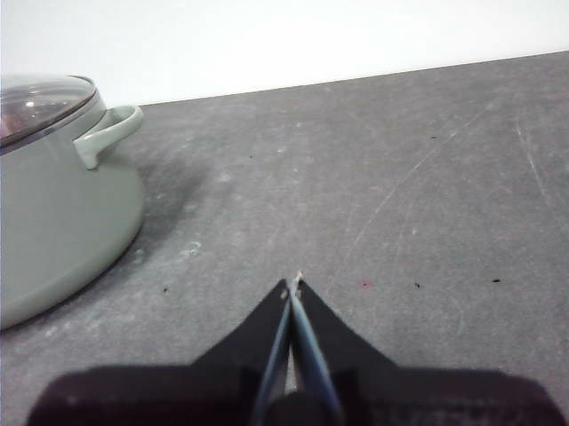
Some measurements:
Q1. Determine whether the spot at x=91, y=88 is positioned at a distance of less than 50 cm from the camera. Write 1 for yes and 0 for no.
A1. 1

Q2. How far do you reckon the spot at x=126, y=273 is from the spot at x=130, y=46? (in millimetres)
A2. I get 555 mm.

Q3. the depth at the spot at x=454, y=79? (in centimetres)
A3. Approximately 64.7 cm.

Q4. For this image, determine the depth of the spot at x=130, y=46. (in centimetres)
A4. It's roughly 74.4 cm from the lens.

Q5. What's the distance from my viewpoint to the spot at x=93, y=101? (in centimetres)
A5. I'd estimate 33.1 cm.

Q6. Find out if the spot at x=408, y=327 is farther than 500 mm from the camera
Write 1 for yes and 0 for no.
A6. 0

